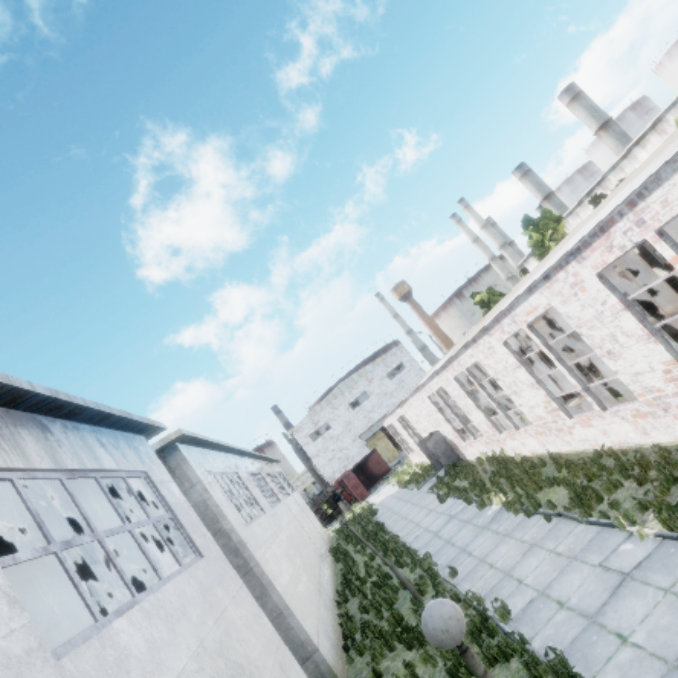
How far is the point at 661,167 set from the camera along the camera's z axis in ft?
23.4

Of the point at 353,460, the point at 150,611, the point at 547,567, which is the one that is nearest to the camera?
the point at 150,611

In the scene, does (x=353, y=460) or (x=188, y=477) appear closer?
(x=188, y=477)

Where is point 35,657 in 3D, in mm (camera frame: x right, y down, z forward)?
(-2515, 2659, 4366)

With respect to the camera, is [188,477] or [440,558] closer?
[188,477]

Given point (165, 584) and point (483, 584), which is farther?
point (483, 584)

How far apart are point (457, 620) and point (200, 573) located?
6941 millimetres

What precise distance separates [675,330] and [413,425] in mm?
18994

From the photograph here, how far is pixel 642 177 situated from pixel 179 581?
10.6 metres

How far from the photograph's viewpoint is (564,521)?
39.6 ft

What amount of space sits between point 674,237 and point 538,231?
30200 millimetres

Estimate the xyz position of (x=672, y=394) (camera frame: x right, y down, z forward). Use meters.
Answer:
(7.36, 1.23, 10.35)

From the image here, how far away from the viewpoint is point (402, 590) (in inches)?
661

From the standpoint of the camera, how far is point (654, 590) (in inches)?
300

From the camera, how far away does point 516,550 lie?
12.6 meters

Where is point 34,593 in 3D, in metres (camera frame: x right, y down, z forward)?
(-6.29, 5.28, 10.81)

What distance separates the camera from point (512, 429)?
1988cm

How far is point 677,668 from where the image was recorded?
6.12 meters

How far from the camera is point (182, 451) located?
14448 mm

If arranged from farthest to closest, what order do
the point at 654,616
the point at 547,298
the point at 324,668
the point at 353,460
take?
1. the point at 353,460
2. the point at 324,668
3. the point at 547,298
4. the point at 654,616

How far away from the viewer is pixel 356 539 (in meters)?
30.3

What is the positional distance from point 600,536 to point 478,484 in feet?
31.9

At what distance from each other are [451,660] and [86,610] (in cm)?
712
